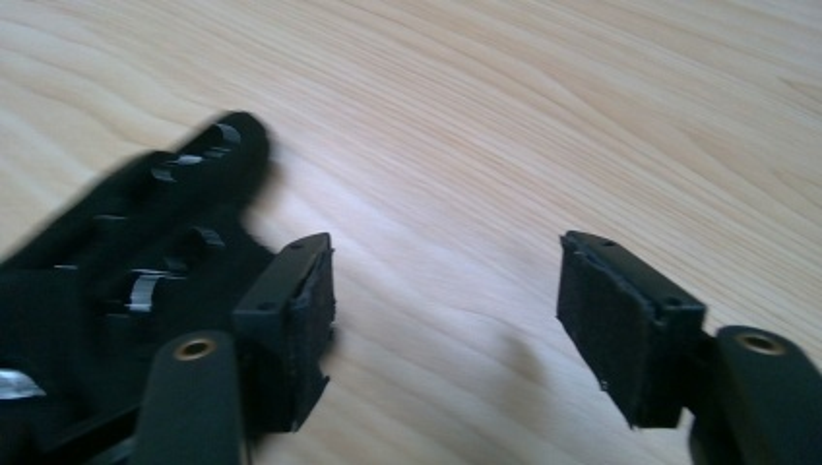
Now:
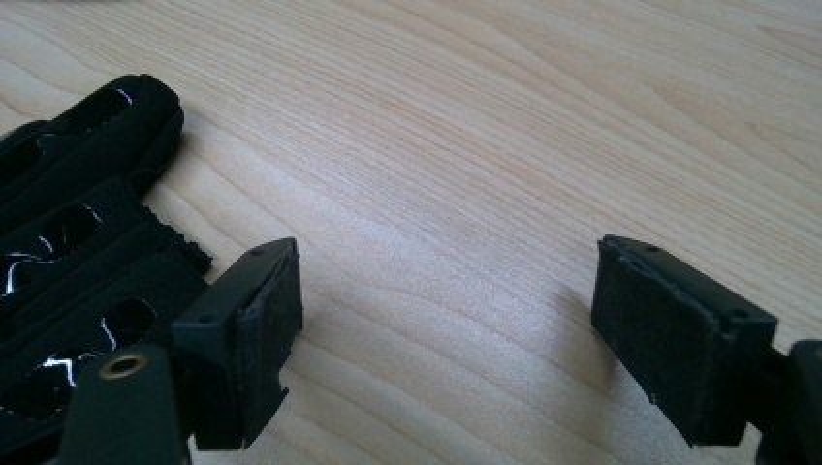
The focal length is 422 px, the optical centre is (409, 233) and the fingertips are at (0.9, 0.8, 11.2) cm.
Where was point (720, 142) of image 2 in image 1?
[747, 186]
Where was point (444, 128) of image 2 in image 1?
[501, 165]
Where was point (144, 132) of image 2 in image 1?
[244, 162]
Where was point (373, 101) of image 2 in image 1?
[436, 137]
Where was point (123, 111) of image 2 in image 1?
[225, 143]
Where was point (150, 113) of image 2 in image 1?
[248, 145]
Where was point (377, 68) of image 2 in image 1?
[439, 107]
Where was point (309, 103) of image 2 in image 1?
[380, 137]
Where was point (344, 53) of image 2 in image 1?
[408, 91]
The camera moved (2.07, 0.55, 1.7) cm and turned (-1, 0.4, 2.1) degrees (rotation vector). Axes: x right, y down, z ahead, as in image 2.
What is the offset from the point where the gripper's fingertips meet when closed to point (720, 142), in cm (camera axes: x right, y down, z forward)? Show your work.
Match in image 1: (747, 186)
Lens distortion: small
With the camera's turn undone = (747, 186) rotated by (1, -0.4, -2.1) degrees = (741, 167)
Parallax in y = 167 - 142 = 25 px
Pixels from centre = 167 - 233 = -66 px
Depth = (focal length * move down - pixels from centre * move ahead) / parallax = (422 * 0.55 - (-66) * 1.7) / 25 = (232.1 - (-112.2)) / 25 = 344.3 / 25 = 13.8 cm
Right of the camera = (x - centre x) * depth / focal length = (720 - 409) * 13.8 / 422 = 10.2 cm
Down from the camera = (y - centre y) * depth / focal length = (142 - 233) * 13.8 / 422 = -3.0 cm
From the fingertips = (right, down, depth) - fingertips = (10.2, -3.0, 13.8) - (0.9, 0.8, 11.2) = (9.3, -3.8, 2.6) cm
Between the fingers? no
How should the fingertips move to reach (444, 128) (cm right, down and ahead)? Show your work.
Match in image 1: (501, 165)
Lens distortion: small
With the camera's turn undone = (501, 165) rotated by (1, -0.4, -2.1) degrees = (496, 154)
Parallax in x = 496 - 444 = 52 px
Pixels from centre = 496 - 409 = 87 px
Depth = (focal length * move right - pixels from centre * move ahead) / parallax = (422 * 2.07 - 87 * 1.7) / 52 = (873.54 - 147.9) / 52 = 725.64 / 52 = 14.0 cm
Right of the camera = (x - centre x) * depth / focal length = (444 - 409) * 14.0 / 422 = 1.2 cm
Down from the camera = (y - centre y) * depth / focal length = (128 - 233) * 14.0 / 422 = -3.5 cm
From the fingertips = (right, down, depth) - fingertips = (1.2, -3.5, 14.0) - (0.9, 0.8, 11.2) = (0.3, -4.3, 2.8) cm
Between the fingers? no
